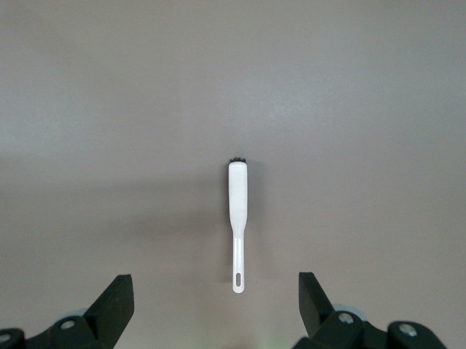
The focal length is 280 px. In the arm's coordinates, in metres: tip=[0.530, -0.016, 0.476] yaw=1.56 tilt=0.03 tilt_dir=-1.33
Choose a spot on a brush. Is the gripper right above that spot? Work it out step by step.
Brush: pixel (237, 195)
Spot straight below the gripper: (234, 178)
Gap right in the image ≈ 0.006 m
Gap up in the image ≈ -0.038 m
Image right, in the arm's axes = (cos(yaw), sin(yaw)) = (cos(1.56), sin(1.56)) = (0.011, 1.000)
Image up, in the arm's axes = (-sin(yaw), cos(yaw)) = (-1.000, 0.011)
Move = gap right · image right + gap up · image up = 0.006 · (0.011, 1.000) + (-0.038) · (-1.000, 0.011) = (0.038, 0.006) m
Goal = tip + move = (0.530, -0.016) + (0.038, 0.006) = (0.568, -0.010) m
Length of the move = √(0.038² + 0.006²) = 0.038 m
Lined up (within 0.02 m)? 0.038 ≥ 0.02, so no
